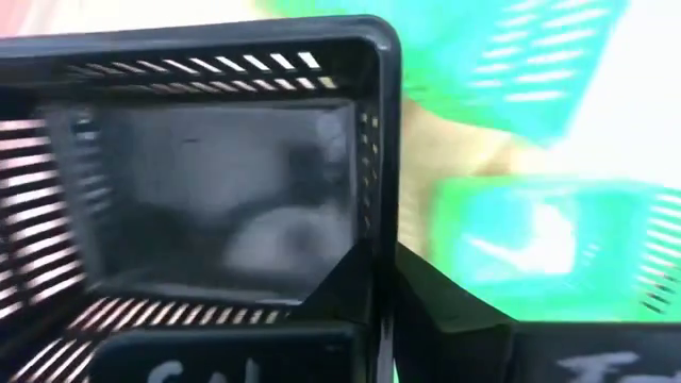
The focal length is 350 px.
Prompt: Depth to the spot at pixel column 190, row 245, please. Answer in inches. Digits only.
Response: 6.9

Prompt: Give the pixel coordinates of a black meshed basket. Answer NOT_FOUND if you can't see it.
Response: column 213, row 202

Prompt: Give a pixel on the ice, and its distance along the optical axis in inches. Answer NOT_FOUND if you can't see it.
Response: NOT_FOUND

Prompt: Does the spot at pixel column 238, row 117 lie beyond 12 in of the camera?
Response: No.

